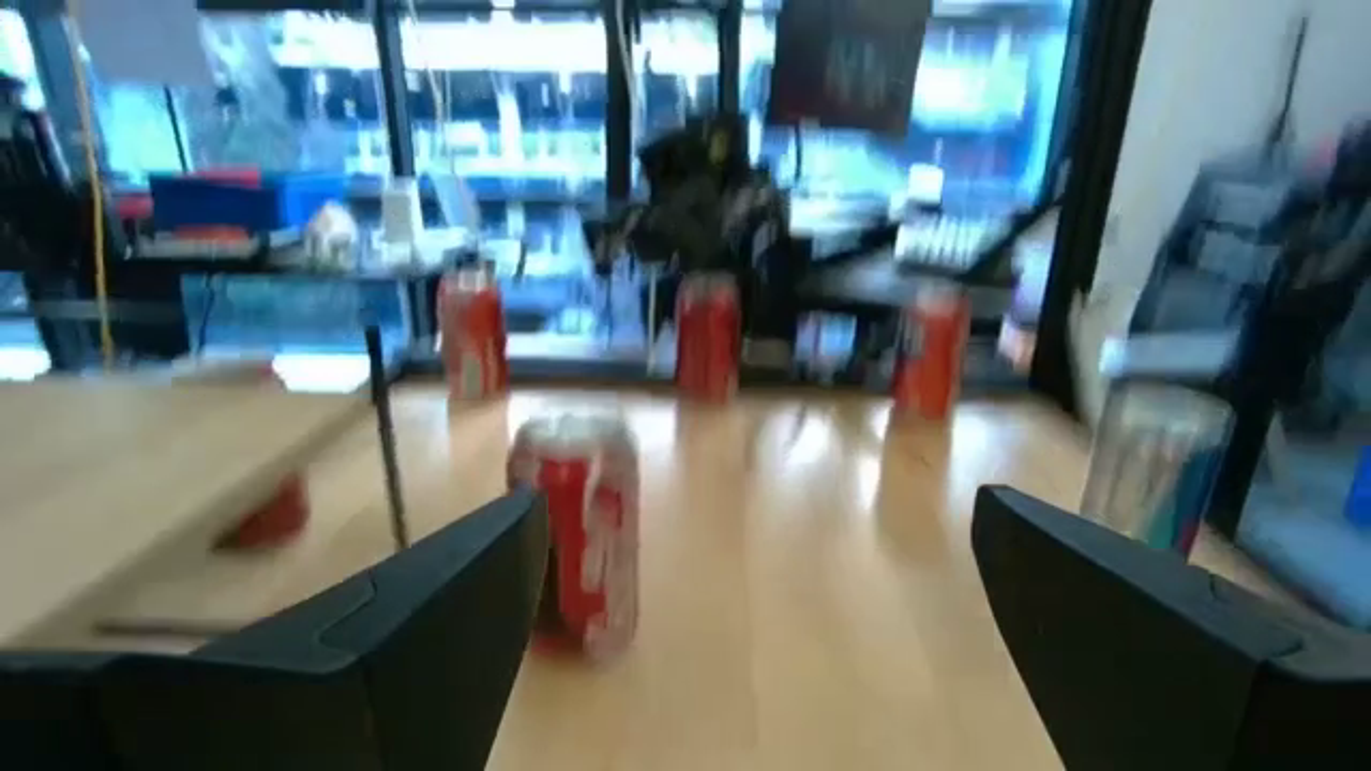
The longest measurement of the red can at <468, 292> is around 135mm.
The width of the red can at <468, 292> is 62mm.
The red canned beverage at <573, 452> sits 319mm from the camera.
